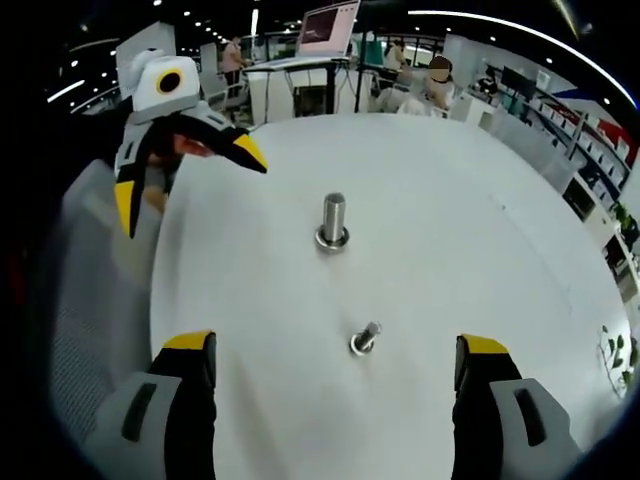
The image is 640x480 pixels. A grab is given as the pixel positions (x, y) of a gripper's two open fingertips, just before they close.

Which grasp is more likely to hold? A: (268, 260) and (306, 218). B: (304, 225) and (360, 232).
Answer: B

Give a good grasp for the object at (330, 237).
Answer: [[313, 220], [353, 225]]

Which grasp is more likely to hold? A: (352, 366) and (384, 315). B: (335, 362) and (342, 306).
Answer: A

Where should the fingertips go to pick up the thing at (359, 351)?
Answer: [[330, 325], [400, 348]]

